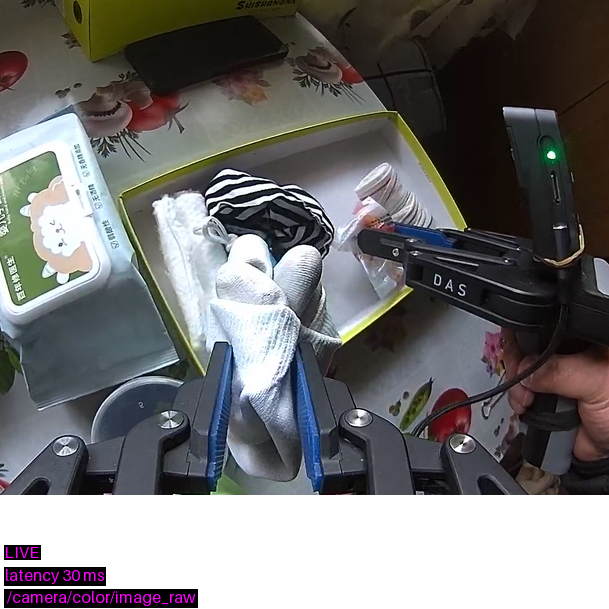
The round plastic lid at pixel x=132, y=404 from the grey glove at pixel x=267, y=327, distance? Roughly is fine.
4 in
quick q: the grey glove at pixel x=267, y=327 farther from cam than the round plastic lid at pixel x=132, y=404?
no
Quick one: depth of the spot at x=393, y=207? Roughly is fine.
11 in
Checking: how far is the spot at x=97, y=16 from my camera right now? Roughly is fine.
8 in
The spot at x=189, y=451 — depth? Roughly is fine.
3 in
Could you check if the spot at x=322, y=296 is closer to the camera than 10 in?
yes
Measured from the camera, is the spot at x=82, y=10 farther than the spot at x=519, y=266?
yes
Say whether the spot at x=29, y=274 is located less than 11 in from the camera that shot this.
yes
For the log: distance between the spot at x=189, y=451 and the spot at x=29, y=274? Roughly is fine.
5 in
